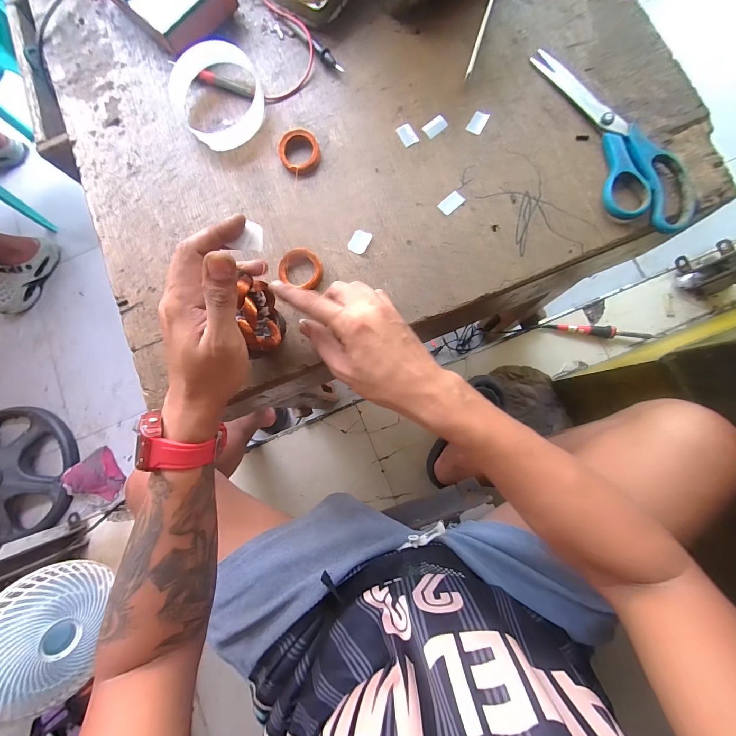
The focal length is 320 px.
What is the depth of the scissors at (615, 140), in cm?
31.8
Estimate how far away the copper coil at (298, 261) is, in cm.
33.3
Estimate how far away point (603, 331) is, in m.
0.735
